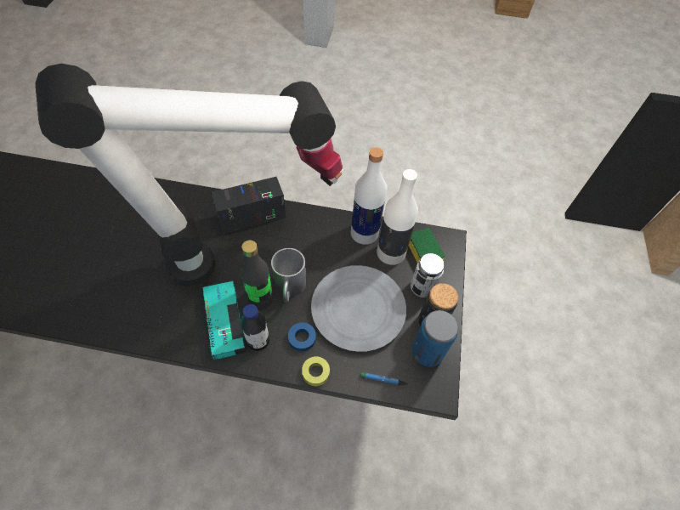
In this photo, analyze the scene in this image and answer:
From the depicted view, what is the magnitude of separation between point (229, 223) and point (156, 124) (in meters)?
0.469

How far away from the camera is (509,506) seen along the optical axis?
1.485 meters

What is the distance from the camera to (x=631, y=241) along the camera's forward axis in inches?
81.11

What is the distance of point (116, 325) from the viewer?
110.5cm

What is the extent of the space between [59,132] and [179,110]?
18.0cm

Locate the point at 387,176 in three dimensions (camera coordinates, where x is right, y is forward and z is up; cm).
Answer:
(22.0, 220.8, 36.7)

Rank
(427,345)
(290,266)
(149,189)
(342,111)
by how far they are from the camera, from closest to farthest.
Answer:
(149,189), (427,345), (290,266), (342,111)

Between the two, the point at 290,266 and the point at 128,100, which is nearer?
the point at 128,100

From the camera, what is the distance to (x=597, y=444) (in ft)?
5.240

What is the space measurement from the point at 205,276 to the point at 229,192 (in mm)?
223

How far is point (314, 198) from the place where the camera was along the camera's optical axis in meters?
2.119

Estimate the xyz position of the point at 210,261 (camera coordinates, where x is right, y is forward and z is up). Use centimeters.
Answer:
(-32.0, 116.8, -1.6)

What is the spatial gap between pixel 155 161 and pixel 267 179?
1.199 m

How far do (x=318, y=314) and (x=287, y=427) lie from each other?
646 millimetres

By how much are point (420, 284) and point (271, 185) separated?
455mm

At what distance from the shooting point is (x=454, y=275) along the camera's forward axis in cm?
121.5

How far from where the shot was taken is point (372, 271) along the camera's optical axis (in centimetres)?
119.5

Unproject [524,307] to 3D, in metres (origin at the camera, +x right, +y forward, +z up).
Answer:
(0.729, 1.866, -0.206)

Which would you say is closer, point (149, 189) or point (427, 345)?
point (149, 189)

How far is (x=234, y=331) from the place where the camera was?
1.077 m

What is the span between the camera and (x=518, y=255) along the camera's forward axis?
1.998 m

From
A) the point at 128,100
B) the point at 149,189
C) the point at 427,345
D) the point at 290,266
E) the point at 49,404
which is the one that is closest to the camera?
the point at 128,100
